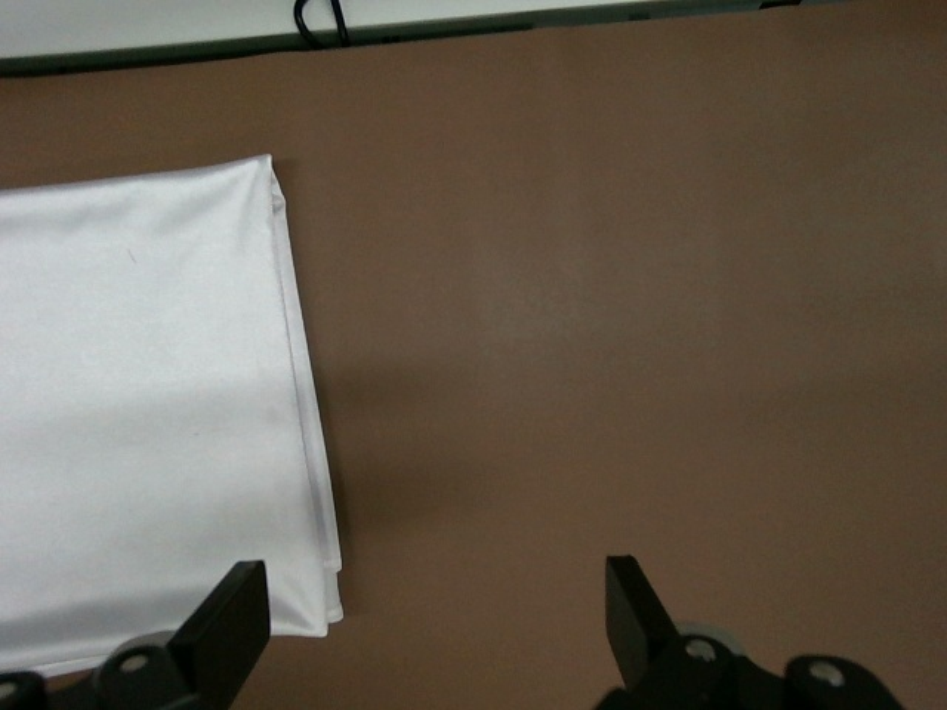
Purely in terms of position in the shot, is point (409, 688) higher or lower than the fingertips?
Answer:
lower
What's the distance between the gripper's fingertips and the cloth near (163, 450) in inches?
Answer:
13.3 in
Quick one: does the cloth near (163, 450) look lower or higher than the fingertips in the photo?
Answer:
higher
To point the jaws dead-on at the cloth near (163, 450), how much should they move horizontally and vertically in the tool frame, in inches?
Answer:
left 8.6 in; down 1.5 in
